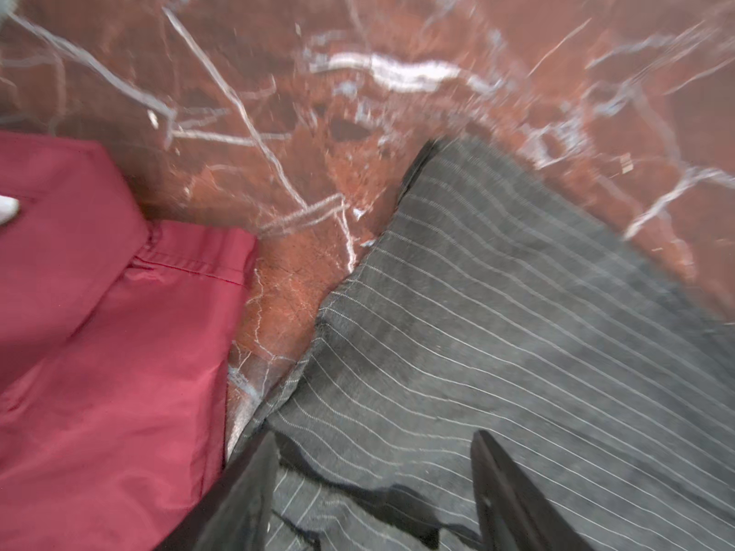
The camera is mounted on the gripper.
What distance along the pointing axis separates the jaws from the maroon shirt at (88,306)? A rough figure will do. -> 8 cm
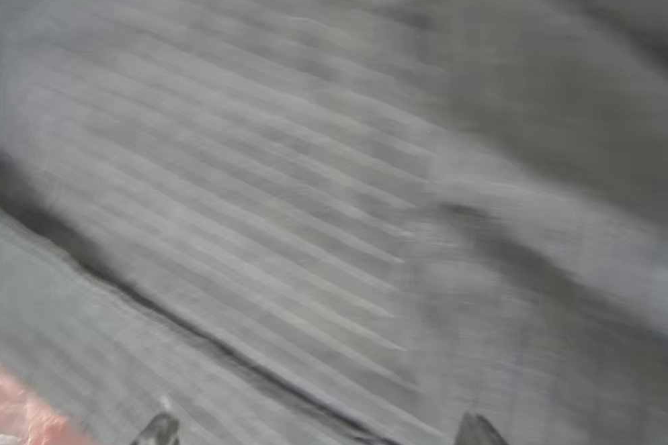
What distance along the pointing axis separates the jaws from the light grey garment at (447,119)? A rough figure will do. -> 13 cm
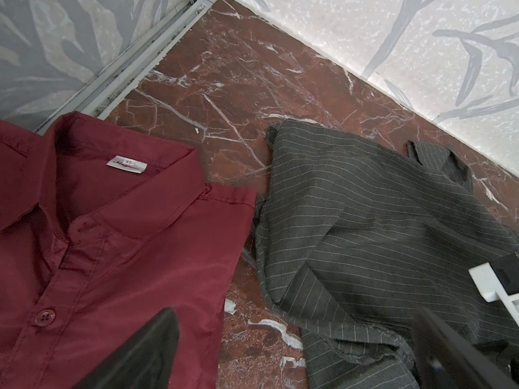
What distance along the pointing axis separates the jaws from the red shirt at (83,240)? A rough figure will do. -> 12 cm
